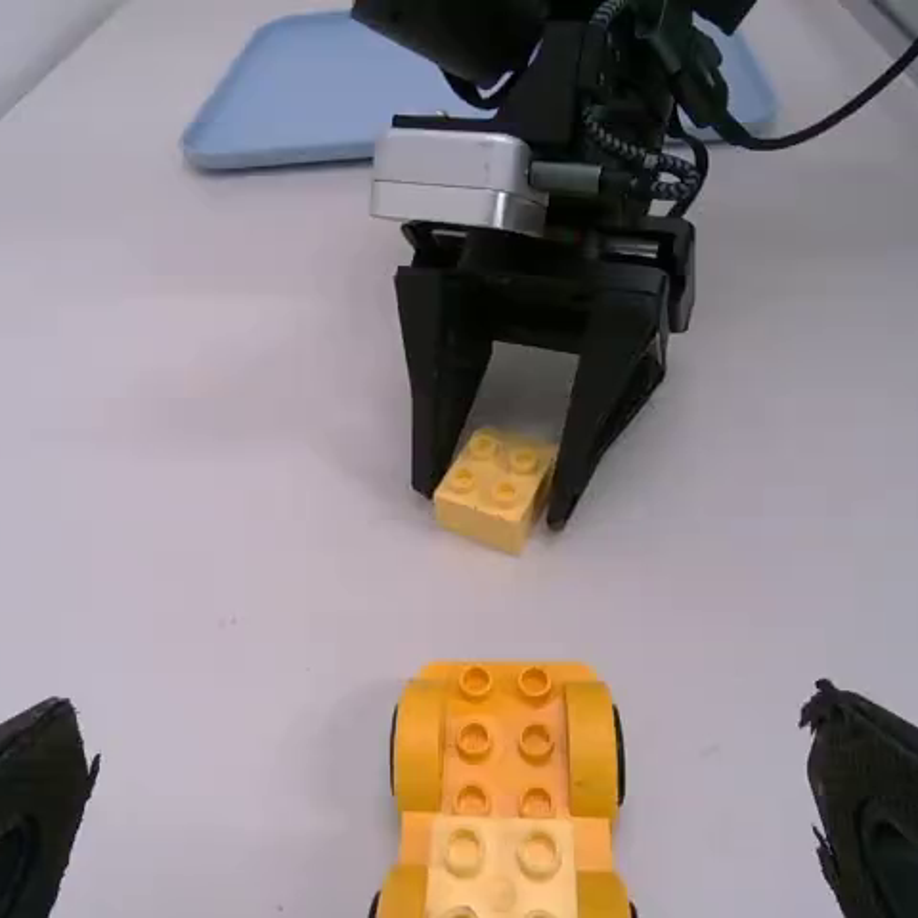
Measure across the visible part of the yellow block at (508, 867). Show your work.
Physical span ≈ 3.2 cm
Opposite edges: (429, 867), (574, 867)
Span in pixels = 574 - 429 = 145 px
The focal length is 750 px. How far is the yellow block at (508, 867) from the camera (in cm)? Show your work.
Depth = focal length * physical span / span in pixels = 750 * 3.2 / 145 = 16.6 cm
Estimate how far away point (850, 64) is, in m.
0.508
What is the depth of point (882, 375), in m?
0.304
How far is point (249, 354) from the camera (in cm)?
35.3
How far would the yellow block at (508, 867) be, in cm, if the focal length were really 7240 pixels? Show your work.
Depth = focal length * physical span / span in pixels = 7240 * 3.2 / 145 = 159.8 cm
